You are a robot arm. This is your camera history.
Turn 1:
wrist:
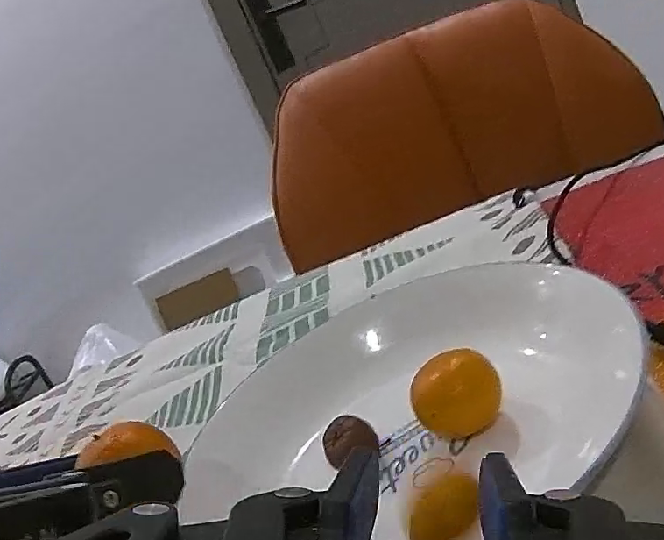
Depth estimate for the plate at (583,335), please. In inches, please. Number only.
10.0
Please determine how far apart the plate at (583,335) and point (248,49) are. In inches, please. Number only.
60.4
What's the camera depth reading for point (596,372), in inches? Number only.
9.2
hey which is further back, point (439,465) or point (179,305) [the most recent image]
point (179,305)
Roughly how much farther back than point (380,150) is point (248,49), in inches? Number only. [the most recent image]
33.9
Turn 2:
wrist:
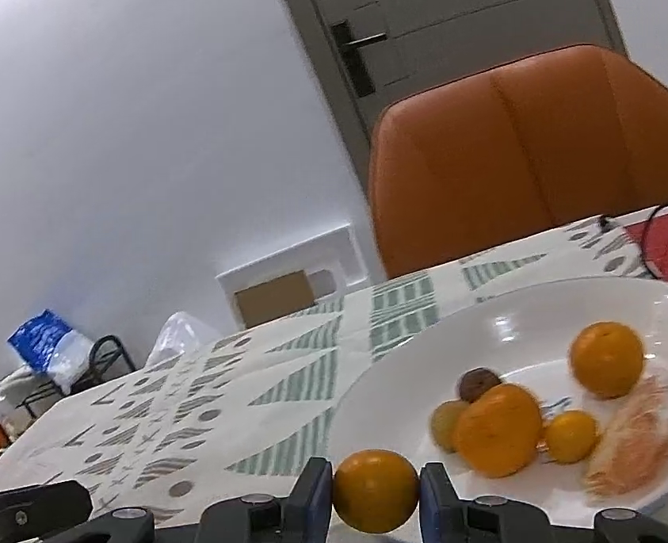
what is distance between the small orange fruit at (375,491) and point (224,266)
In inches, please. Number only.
70.5
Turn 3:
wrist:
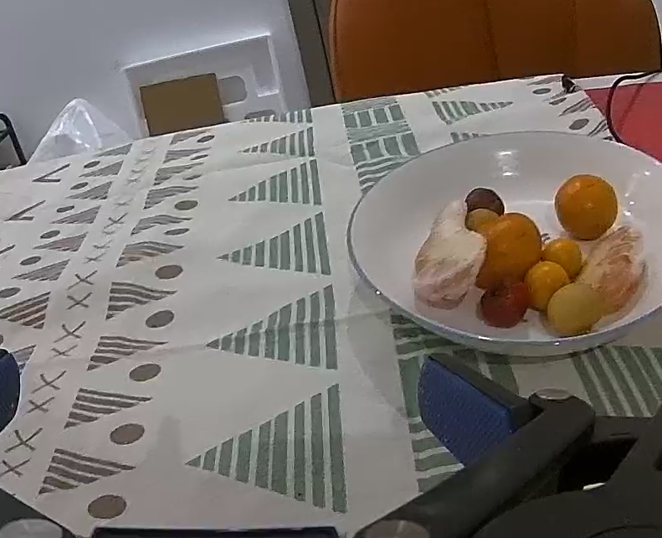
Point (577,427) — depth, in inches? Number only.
3.3
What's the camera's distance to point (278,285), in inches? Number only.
15.1
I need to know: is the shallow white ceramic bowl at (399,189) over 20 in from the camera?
No.
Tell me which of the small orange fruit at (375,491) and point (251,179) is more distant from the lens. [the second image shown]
point (251,179)
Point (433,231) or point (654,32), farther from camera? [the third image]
point (654,32)
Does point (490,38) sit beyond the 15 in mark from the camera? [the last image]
Yes.
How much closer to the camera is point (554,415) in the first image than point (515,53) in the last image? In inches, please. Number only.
22.8
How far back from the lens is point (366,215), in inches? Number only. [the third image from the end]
29.4
